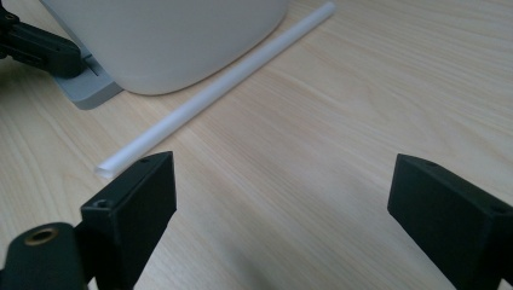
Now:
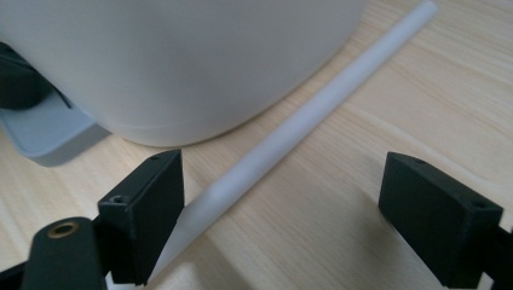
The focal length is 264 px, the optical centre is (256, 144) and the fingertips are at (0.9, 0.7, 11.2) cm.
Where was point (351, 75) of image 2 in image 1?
[270, 48]
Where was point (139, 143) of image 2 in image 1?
[139, 93]
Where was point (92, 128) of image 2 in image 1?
[112, 85]
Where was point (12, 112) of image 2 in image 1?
[64, 80]
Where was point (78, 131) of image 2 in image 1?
[103, 86]
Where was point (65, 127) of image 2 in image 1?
[95, 85]
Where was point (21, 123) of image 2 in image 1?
[69, 85]
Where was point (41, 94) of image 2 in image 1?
[81, 70]
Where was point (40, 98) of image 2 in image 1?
[80, 72]
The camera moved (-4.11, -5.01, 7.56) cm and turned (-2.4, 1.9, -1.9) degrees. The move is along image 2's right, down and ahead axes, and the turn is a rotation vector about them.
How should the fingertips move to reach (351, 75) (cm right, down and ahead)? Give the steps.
Match in image 1: (270, 48)
Lens distortion: small
Corrected for the turn = (270, 48) rotated by (2.4, -1.9, 1.9) degrees = (265, 36)
Disparity in x = 265 - 351 = -86 px
Pixels from centre = 265 - 256 = 9 px
Depth = (focal length * move right - pixels from centre * move ahead) / disparity = (264 * (-4.11) - 9 * 7.56) / (-86) = (-1085.04 - 68.04) / (-86) = -1153.08 / (-86) = 13.4 cm
Right of the camera = (x - centre x) * depth / focal length = (351 - 256) * 13.4 / 264 = 4.8 cm
Down from the camera = (y - centre y) * depth / focal length = (75 - 144) * 13.4 / 264 = -3.5 cm
Offset = (right, down, depth) - fingertips = (4.8, -3.5, 13.4) - (0.9, 0.7, 11.2) = (3.9, -4.2, 2.2) cm
Between the fingers? no
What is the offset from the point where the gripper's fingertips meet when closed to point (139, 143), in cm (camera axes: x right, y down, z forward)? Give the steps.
Match in image 1: (139, 93)
Lens distortion: small
Corrected for the turn = (139, 93) rotated by (2.4, -1.9, 1.9) degrees = (129, 76)
Disparity in y = 76 - 143 = -67 px
Pixels from centre = 76 - 144 = -68 px
Depth = (focal length * move down - pixels from centre * move ahead) / disparity = (264 * (-5.01) - (-68) * 7.56) / (-67) = (-1322.64 - (-514.08)) / (-67) = -808.56 / (-67) = 12.1 cm
Right of the camera = (x - centre x) * depth / focal length = (139 - 256) * 12.1 / 264 = -5.4 cm
Down from the camera = (y - centre y) * depth / focal length = (143 - 144) * 12.1 / 264 = 0.0 cm
Offset = (right, down, depth) - fingertips = (-5.4, 0.0, 12.1) - (0.9, 0.7, 11.2) = (-6.3, -0.7, 0.9) cm
Between the fingers? no
